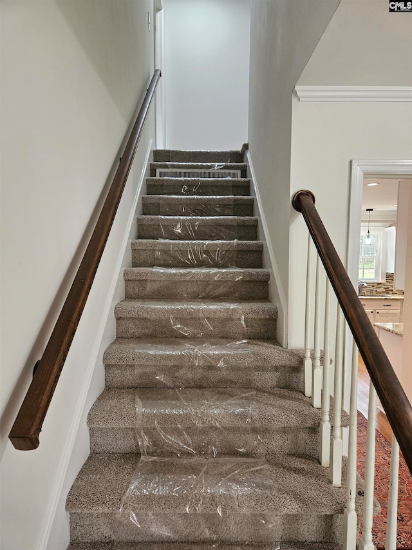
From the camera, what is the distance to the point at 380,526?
1.96 m

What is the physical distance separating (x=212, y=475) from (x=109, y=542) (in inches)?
16.4

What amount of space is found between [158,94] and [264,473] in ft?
13.2

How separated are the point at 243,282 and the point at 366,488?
4.29 feet

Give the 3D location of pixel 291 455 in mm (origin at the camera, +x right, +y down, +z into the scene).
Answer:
(360, 761, 1479)

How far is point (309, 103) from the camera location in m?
1.69

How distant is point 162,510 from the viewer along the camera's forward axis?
3.98 ft

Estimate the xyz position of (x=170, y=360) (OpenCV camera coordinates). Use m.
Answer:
(-0.17, 0.42, 1.71)

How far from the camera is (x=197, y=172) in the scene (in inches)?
130

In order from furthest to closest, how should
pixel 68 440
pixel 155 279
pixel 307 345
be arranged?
pixel 155 279 > pixel 307 345 > pixel 68 440

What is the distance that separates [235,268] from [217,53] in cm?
369

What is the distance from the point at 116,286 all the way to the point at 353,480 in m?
1.44

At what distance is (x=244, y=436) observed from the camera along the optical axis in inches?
58.7

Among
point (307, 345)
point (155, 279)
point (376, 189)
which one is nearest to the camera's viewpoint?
point (307, 345)

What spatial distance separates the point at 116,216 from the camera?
2006mm

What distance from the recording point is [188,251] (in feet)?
7.80

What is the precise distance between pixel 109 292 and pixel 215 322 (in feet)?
1.98

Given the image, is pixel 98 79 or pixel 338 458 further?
pixel 98 79

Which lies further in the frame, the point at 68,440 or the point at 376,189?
the point at 376,189

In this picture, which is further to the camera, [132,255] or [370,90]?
[132,255]

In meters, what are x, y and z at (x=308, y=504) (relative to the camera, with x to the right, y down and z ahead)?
(0.36, 0.80, 1.21)

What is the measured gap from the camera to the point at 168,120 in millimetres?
4734

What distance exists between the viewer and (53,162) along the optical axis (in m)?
1.17
